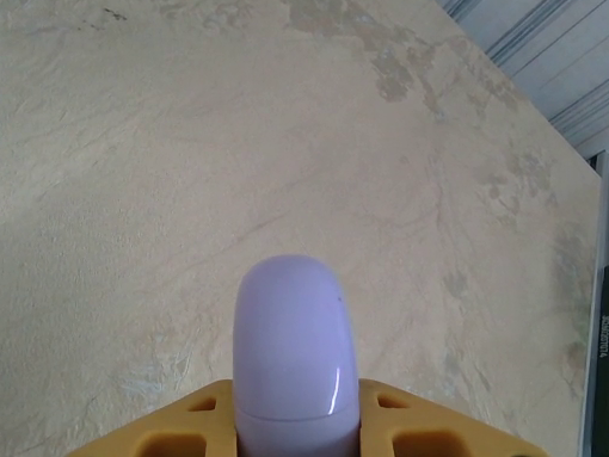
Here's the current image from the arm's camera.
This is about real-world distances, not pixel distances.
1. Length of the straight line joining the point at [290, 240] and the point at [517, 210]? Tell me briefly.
My estimate is 23.8 centimeters.
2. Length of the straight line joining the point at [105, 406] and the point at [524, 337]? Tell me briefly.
My estimate is 26.7 centimeters.
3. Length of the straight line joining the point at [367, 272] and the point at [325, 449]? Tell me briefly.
My estimate is 20.1 centimeters.
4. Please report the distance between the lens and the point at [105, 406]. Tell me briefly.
16.3 centimeters or so.
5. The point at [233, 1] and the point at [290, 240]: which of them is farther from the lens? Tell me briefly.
The point at [233, 1].
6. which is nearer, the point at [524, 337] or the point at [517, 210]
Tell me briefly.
It looks like the point at [524, 337] is nearer.
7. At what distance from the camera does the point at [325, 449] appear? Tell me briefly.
6.6 centimeters from the camera.
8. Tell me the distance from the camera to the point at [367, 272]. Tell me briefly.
I'd say 26.4 centimeters.
